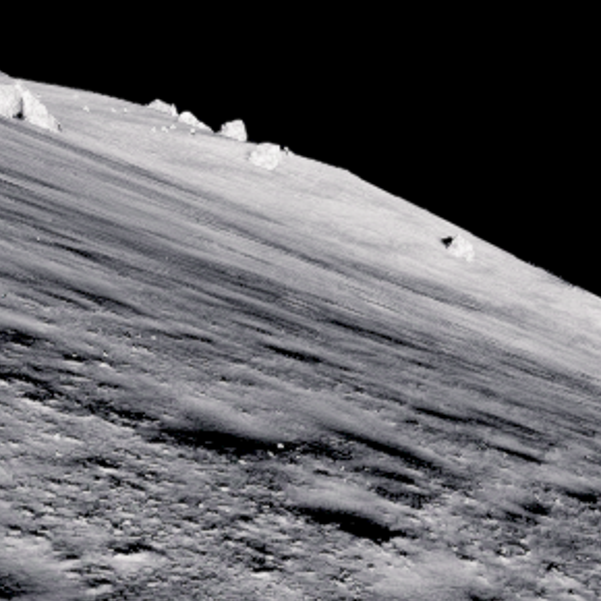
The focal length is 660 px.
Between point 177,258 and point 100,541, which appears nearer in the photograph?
point 100,541

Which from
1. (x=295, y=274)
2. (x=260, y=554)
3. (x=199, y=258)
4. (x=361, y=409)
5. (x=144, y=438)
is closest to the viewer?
(x=260, y=554)

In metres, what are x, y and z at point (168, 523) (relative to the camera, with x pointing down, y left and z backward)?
(1.09, 0.61, -3.30)

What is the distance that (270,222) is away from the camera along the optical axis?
52.2 m

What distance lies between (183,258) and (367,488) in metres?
11.3

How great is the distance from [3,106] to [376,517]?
56404 mm

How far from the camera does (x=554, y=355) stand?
104 feet

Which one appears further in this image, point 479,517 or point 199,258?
point 199,258

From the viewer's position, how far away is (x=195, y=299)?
10.3 m

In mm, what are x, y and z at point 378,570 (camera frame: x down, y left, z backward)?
(1455, -419, -3418)

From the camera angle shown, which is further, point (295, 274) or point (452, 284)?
point (452, 284)

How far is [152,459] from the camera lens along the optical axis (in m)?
4.01

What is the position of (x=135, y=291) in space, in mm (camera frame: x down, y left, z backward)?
(-64, 2039, -9265)

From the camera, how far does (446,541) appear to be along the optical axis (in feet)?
13.4

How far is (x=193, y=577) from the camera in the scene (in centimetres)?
288

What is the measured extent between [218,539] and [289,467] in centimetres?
133

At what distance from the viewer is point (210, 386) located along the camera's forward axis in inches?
233

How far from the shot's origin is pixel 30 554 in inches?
108

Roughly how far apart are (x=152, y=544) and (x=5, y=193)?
13.4 m

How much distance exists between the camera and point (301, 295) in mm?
16702

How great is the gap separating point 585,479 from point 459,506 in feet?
10.6

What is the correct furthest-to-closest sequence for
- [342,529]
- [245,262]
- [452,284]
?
[452,284] → [245,262] → [342,529]

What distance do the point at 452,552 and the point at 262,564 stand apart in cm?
142
